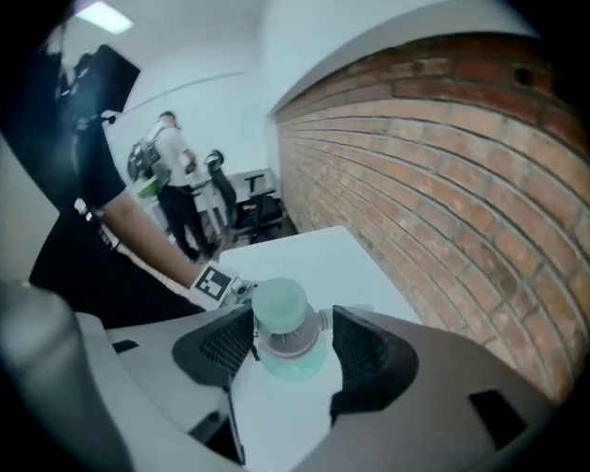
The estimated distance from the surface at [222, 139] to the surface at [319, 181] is 70.3 inches.
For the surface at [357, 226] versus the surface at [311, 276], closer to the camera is the surface at [311, 276].
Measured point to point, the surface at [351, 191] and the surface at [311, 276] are 15.4 inches apart.
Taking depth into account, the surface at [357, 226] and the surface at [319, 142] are 21.5 inches apart.
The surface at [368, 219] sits 19.8 inches from the camera.
